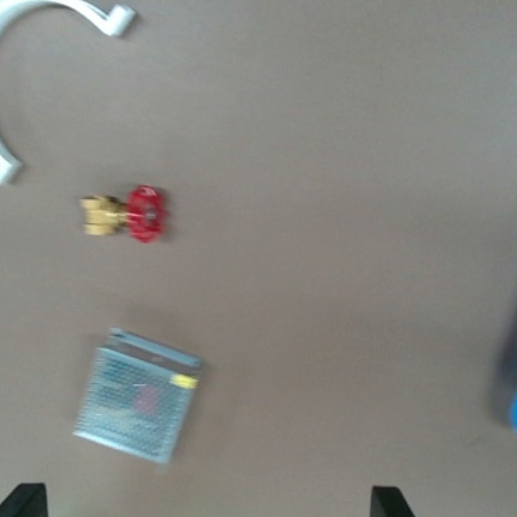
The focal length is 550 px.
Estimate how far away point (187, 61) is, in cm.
47.9
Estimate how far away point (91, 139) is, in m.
0.509
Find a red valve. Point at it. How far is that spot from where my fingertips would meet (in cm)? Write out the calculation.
Where the fingertips would meet: pixel (208, 515), depth ~ 16.4 cm
Red valve: pixel (146, 214), depth ~ 48.6 cm
Forward = object depth - fingertip depth = 48.6 - 16.4 = 32.2 cm
Right of the fingertips ~ -7.6 cm
Down from the fingertips ~ -14.6 cm
Distance = sqrt(forward**2 + right**2 + down**2) = sqrt(32.2**2 + (-7.6)**2 + (-14.6)**2) = 36.2 cm
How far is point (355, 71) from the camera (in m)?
0.469
